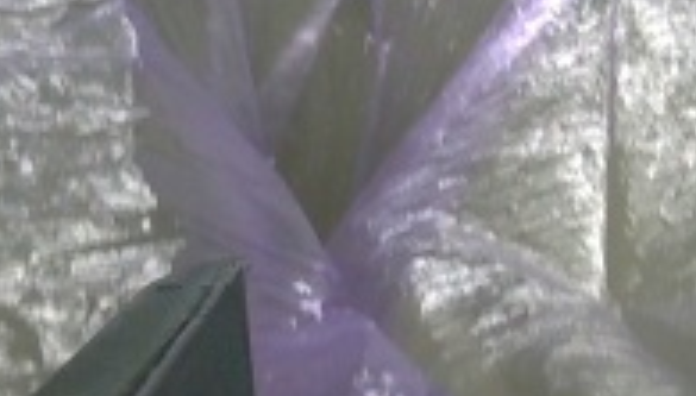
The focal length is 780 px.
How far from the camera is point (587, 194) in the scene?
174 mm

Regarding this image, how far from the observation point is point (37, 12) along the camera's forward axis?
0.176 meters

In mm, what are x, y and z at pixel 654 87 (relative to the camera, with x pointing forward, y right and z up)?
(178, 73, 27)

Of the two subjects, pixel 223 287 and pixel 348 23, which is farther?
pixel 348 23

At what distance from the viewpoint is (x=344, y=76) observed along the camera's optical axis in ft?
0.736

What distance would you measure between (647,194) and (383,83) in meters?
0.086

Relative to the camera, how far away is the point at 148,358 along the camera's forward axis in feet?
0.247

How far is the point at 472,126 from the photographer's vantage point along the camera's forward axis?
7.48 inches

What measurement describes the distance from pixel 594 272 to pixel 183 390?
0.113 metres

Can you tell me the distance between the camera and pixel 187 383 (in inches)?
3.11

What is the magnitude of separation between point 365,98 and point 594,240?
0.085 m

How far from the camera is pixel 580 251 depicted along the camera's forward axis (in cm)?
16.9

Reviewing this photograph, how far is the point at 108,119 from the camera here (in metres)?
0.169

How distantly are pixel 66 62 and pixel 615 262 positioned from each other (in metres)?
0.125

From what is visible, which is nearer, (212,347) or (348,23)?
(212,347)

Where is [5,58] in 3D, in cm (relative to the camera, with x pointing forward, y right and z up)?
(16.8, -6.8, 2.8)

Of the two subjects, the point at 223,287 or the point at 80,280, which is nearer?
the point at 223,287
